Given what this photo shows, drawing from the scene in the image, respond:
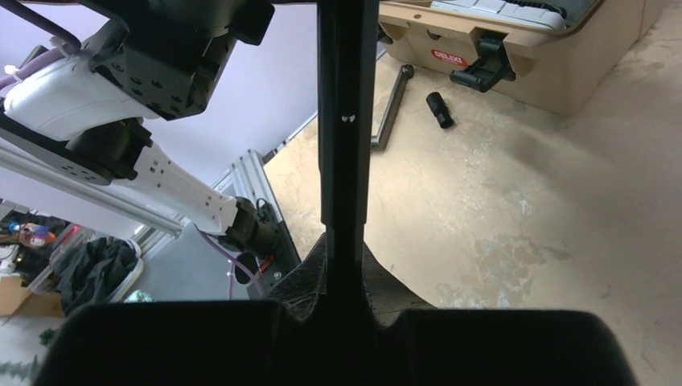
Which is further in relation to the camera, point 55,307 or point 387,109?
point 55,307

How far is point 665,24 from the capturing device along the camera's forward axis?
18.92 inches

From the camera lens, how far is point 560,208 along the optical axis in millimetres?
452

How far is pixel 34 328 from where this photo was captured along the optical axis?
2.300m

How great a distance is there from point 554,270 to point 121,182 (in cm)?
54.2

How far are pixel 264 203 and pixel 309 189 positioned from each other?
11.8 cm

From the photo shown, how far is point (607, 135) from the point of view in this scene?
459 millimetres

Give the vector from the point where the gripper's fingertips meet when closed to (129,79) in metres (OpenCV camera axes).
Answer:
(-0.137, -0.102, 0.072)

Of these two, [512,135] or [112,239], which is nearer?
[512,135]

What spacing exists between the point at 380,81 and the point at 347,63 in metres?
0.718

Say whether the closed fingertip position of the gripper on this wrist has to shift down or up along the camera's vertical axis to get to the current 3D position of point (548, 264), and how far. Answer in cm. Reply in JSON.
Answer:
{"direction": "down", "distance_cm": 5.7}

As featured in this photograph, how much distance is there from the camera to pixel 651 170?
1.361 ft

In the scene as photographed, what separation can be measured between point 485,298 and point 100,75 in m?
0.468

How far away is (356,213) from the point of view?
0.095 metres

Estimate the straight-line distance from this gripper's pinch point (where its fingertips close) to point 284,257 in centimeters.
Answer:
53.8

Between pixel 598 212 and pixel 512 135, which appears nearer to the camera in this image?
pixel 598 212

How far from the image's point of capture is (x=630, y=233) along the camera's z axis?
0.399 meters

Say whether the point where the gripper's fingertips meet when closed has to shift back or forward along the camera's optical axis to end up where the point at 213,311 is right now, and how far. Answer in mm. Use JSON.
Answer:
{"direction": "back", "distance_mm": 115}

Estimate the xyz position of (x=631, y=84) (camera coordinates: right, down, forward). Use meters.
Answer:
(0.387, -0.155, 0.470)

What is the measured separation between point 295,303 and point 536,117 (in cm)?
55.5

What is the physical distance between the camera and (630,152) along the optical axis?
1.427 ft

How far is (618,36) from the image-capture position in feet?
1.422

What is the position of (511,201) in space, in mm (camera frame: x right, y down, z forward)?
(231, 5, 492)

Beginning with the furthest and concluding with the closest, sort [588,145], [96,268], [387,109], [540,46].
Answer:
[96,268]
[387,109]
[588,145]
[540,46]

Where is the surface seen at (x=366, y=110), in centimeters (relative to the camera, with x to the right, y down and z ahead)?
(0.4, -2.0, 8.2)

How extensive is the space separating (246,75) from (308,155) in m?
0.224

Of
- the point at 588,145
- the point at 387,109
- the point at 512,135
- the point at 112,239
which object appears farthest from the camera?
the point at 112,239
